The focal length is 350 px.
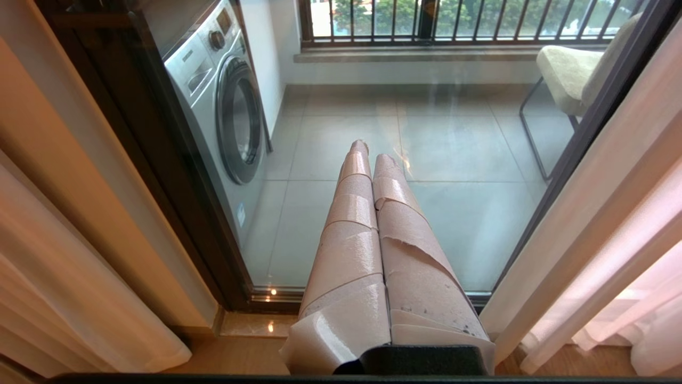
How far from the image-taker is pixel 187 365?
1.113m

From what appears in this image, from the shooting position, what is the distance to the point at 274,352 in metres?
1.121

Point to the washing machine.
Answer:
(224, 102)
